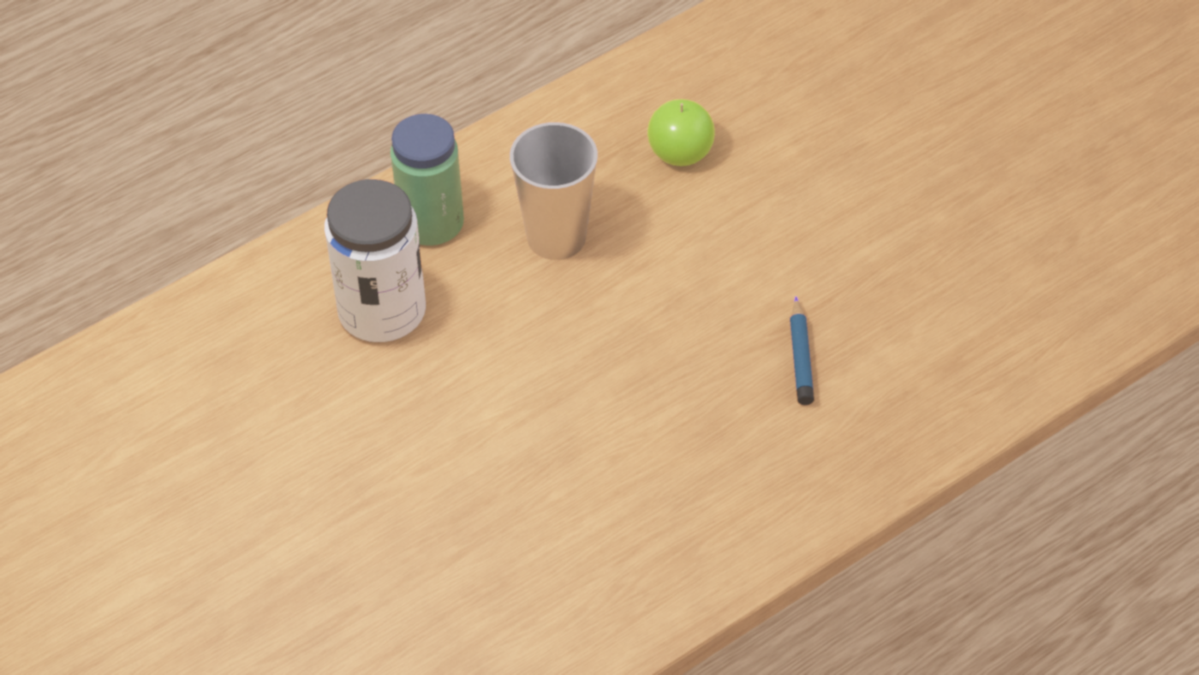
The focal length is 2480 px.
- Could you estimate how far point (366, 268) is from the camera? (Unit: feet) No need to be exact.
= 7
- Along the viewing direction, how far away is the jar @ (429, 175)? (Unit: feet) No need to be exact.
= 7
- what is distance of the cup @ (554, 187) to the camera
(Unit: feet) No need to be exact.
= 7
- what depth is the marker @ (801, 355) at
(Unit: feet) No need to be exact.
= 7
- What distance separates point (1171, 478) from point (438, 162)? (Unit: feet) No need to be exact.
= 4
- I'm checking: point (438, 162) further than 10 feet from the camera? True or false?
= false
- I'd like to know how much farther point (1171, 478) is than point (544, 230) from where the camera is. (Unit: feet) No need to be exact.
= 2
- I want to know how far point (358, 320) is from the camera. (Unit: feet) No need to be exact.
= 7
